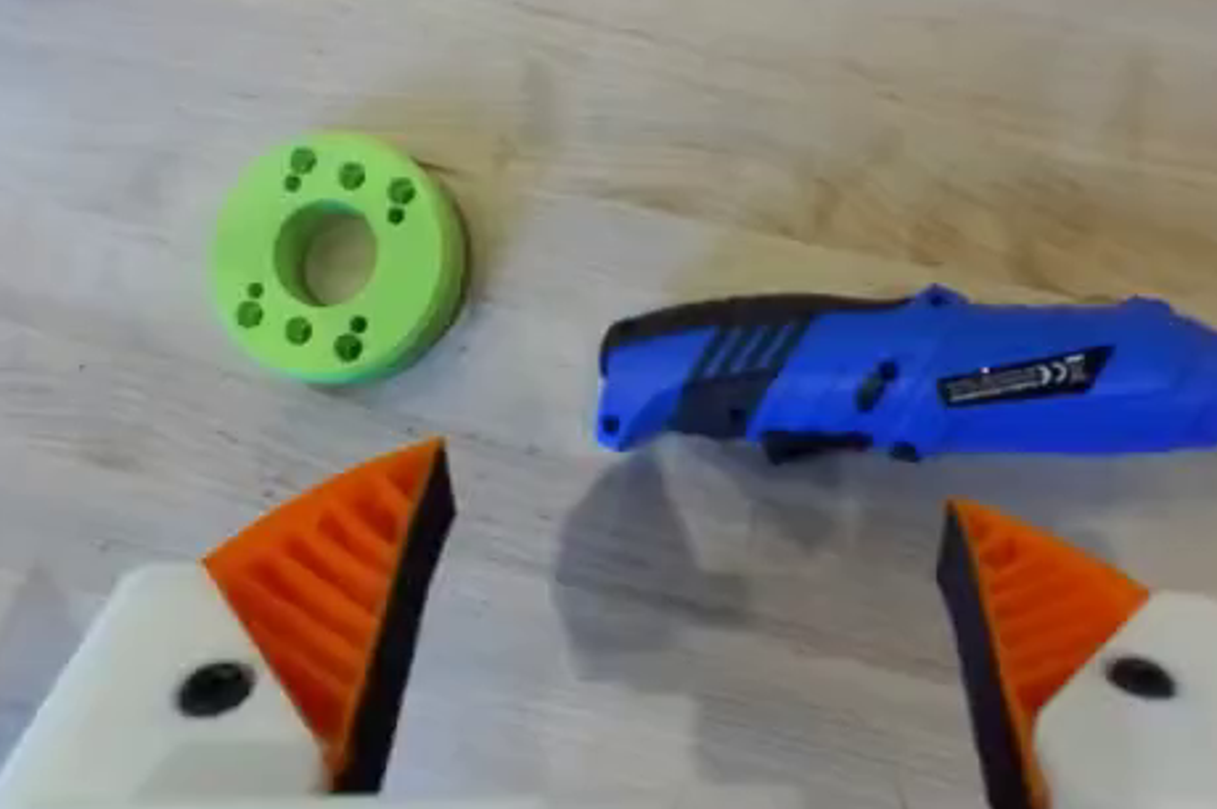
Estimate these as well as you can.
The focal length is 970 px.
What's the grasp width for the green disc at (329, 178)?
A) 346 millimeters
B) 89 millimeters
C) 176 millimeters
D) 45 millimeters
B) 89 millimeters
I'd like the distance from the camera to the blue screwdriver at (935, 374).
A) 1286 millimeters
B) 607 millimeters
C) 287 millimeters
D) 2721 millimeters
C) 287 millimeters
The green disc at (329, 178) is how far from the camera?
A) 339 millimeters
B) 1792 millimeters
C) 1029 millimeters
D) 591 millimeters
A) 339 millimeters
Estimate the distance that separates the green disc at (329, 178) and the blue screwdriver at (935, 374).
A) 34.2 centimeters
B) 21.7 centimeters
B) 21.7 centimeters
